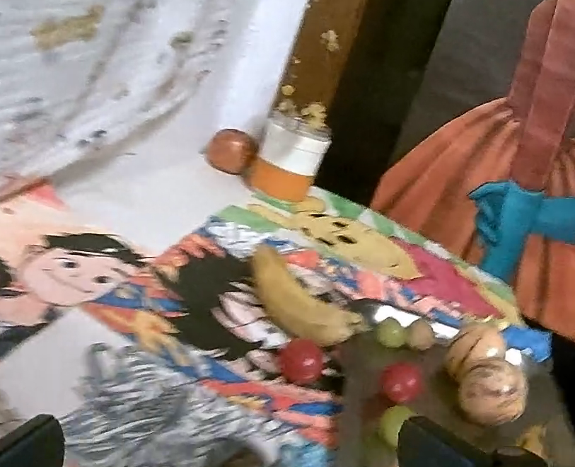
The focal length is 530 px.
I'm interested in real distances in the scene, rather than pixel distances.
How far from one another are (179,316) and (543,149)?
2.539 feet

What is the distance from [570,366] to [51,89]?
1025mm

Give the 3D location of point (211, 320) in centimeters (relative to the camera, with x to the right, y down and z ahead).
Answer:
(-5.3, 6.0, 36.1)

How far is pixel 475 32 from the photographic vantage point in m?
0.843

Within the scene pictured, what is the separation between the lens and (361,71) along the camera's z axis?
2.884 feet

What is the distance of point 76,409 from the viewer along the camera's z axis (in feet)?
0.744

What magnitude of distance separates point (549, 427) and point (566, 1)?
762 mm

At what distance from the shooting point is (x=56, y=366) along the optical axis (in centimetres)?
24.6

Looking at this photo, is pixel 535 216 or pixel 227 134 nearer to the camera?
pixel 227 134

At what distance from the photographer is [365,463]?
276mm

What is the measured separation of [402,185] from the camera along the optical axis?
3.115ft

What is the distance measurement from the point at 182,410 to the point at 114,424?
0.041 meters

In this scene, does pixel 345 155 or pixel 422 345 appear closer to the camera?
pixel 422 345

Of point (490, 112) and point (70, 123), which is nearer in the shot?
point (70, 123)

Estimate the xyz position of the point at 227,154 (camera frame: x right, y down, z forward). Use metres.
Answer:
(-0.079, -0.107, 0.700)

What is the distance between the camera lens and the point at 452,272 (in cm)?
66.9

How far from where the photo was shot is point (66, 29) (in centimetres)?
33.2

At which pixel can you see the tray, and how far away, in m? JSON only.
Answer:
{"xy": [438, 398], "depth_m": 0.372}
